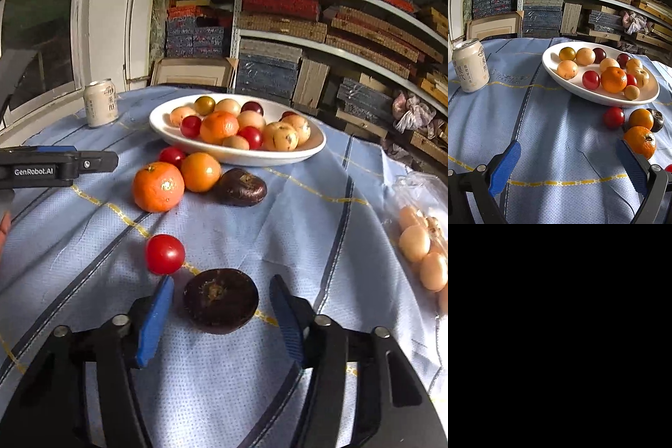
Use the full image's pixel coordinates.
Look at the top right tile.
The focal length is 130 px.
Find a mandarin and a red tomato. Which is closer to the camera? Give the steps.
Mandarin: at (640, 141), depth: about 12.1 cm
Red tomato: at (613, 117), depth: about 16.1 cm
Depths: 12.1 < 16.1
Closer: mandarin
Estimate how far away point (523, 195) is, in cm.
10.0
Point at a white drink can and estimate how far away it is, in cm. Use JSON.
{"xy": [471, 66], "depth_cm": 15.8}
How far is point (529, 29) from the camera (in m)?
1.104
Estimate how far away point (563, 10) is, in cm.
101.3
